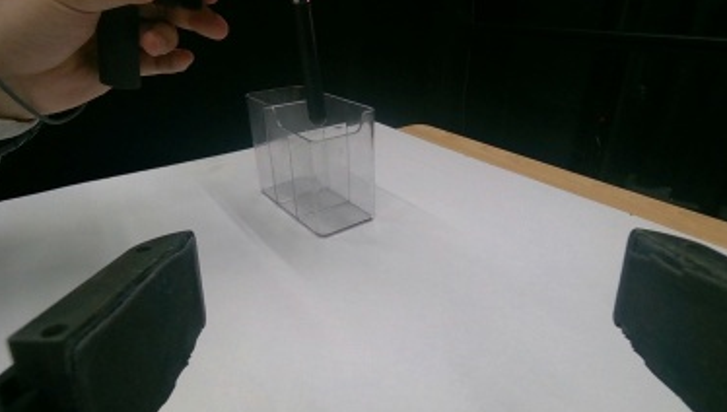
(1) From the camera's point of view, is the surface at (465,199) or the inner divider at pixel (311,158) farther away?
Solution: the surface at (465,199)
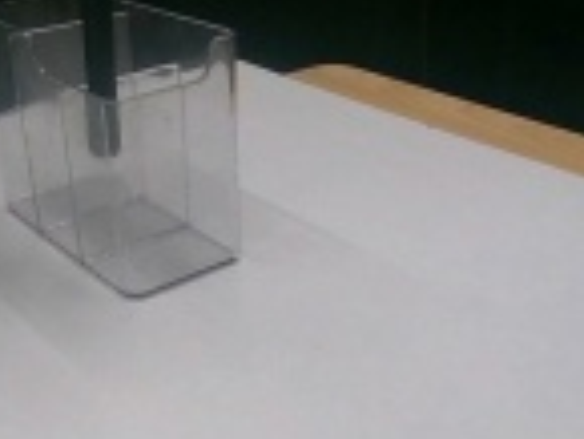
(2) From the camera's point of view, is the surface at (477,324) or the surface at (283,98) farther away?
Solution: the surface at (283,98)
